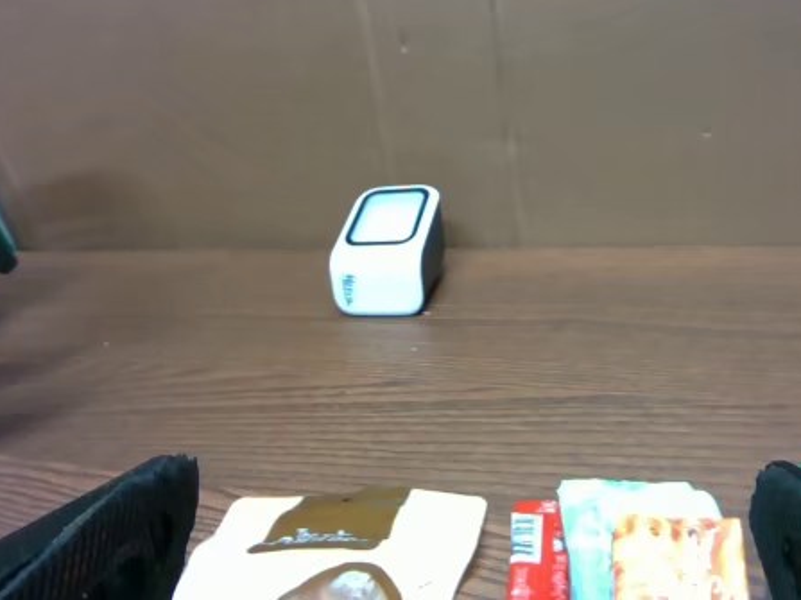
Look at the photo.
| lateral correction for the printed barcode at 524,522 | Right |
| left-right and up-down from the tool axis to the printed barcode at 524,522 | Right: 0.9 inches and down: 6.8 inches |
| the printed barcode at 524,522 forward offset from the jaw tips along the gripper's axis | 6.0 inches |
